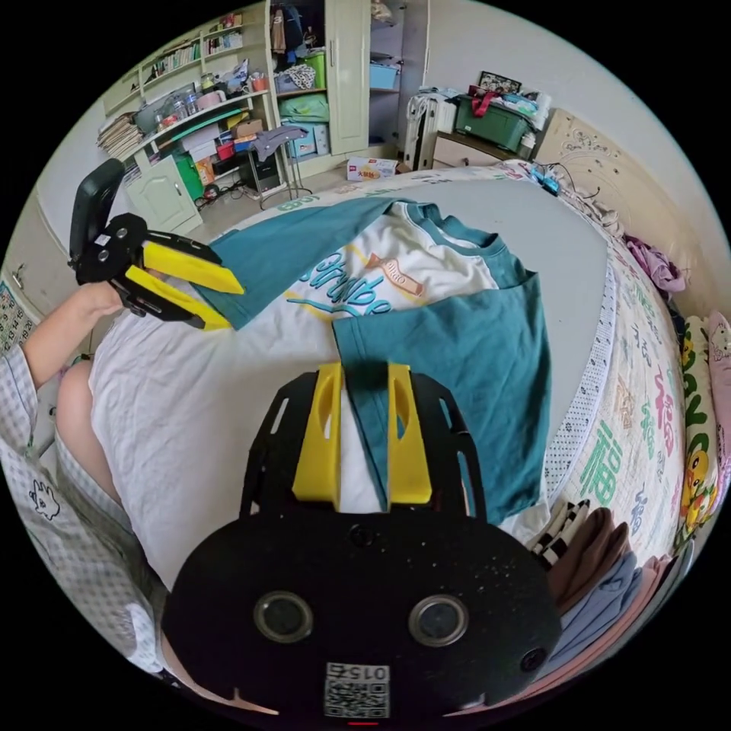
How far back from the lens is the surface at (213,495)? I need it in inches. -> It's roughly 7.0 in from the lens.
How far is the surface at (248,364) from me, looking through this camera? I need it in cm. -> About 23.6 cm from the camera.
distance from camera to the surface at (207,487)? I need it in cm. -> Looks like 17.9 cm.
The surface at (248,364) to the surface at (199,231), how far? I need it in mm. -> Close to 2457 mm.
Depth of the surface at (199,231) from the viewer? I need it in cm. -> It's 153.7 cm away.
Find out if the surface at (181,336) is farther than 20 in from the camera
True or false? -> False.
